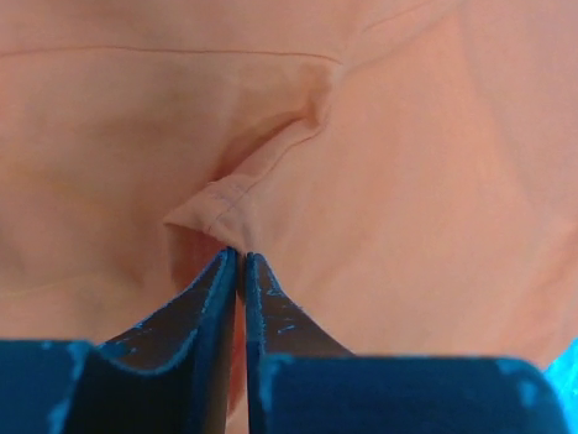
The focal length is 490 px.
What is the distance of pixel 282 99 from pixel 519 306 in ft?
0.642

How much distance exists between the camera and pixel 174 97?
0.149m

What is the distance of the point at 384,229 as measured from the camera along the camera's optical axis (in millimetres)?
209

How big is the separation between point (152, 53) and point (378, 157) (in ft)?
0.316

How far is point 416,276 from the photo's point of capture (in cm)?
22.8

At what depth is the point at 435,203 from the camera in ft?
0.718

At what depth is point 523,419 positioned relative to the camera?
3.2 cm

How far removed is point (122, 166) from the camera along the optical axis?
147 millimetres

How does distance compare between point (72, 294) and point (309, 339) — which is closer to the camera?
point (309, 339)

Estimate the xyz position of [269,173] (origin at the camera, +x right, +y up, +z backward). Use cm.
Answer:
(-0.7, 1.5, -16.7)

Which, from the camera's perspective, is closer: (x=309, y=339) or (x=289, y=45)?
(x=309, y=339)

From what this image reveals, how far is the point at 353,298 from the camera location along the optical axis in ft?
0.698

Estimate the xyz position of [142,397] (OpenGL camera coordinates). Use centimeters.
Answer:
(-1.6, -1.9, -5.1)

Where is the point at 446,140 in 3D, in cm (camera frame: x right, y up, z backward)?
(6.7, 3.3, -21.0)

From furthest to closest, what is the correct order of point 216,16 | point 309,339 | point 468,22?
point 468,22
point 216,16
point 309,339

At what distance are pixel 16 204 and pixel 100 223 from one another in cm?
2.5

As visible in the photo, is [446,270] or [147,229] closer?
[147,229]

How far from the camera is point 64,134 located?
0.450 feet

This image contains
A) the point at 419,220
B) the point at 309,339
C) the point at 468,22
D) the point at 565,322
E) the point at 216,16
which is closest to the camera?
the point at 309,339

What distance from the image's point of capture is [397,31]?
17.9 centimetres

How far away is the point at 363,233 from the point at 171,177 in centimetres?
8.7

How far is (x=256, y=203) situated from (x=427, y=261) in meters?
0.100

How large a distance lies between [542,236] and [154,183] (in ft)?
0.690
